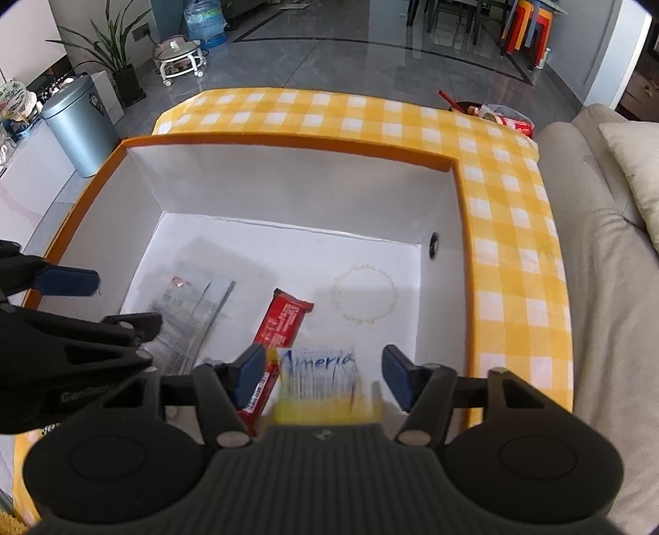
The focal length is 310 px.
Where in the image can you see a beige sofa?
(610, 288)

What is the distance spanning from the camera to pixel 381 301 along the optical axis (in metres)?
0.27

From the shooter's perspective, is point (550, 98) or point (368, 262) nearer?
point (368, 262)

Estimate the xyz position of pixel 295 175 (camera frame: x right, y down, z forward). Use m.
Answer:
(-0.023, -0.084, 0.243)

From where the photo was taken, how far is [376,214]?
0.27 meters

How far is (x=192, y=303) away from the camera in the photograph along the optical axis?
10.36 inches

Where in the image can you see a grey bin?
(78, 124)

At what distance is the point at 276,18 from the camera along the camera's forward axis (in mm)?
1929

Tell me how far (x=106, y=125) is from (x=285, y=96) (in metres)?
1.01

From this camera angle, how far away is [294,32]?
168.7 cm

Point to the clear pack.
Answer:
(194, 305)

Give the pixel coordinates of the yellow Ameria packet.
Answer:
(321,379)

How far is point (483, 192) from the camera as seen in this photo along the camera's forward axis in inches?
13.30

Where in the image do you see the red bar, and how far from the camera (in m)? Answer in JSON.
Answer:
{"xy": [282, 325], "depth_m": 0.247}

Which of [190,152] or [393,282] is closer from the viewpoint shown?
[190,152]

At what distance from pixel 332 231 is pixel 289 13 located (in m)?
2.94

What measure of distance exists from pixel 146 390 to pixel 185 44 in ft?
6.39

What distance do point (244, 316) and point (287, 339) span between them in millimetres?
48

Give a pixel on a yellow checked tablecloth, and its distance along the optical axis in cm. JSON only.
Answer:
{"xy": [515, 247], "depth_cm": 29.9}

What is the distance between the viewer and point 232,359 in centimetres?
24.5

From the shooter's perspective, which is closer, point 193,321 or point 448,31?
point 193,321

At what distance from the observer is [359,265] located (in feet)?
0.94

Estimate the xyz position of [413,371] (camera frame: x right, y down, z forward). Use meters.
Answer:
(0.030, 0.032, 0.100)
